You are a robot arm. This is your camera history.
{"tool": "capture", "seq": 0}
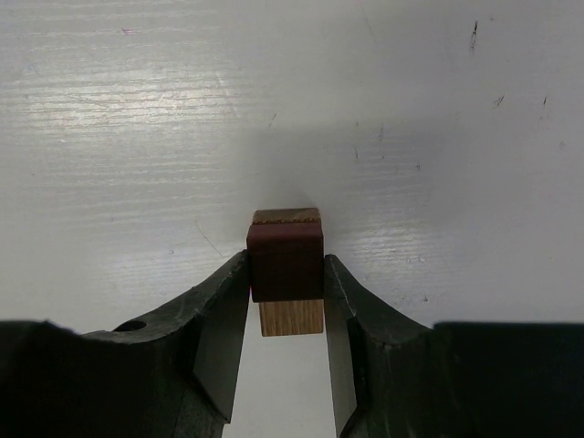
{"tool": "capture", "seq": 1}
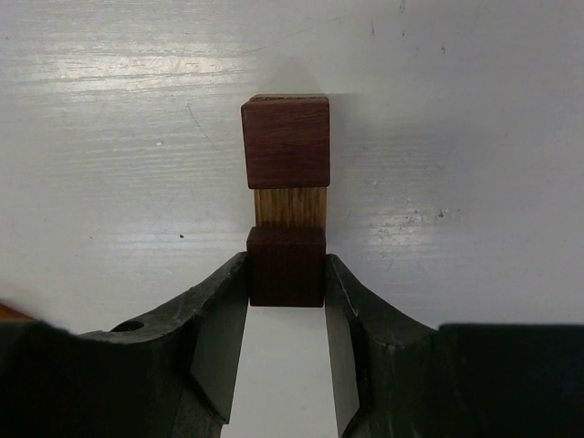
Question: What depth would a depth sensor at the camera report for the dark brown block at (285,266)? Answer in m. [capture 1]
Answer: about 0.140 m

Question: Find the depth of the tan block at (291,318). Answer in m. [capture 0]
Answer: about 0.165 m

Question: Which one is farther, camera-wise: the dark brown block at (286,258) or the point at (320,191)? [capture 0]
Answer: the point at (320,191)

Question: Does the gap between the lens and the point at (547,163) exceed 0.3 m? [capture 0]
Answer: no

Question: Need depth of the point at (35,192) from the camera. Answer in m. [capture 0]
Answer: about 0.157 m

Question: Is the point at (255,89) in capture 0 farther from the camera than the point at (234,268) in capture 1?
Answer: yes

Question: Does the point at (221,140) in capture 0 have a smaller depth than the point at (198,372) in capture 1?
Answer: no

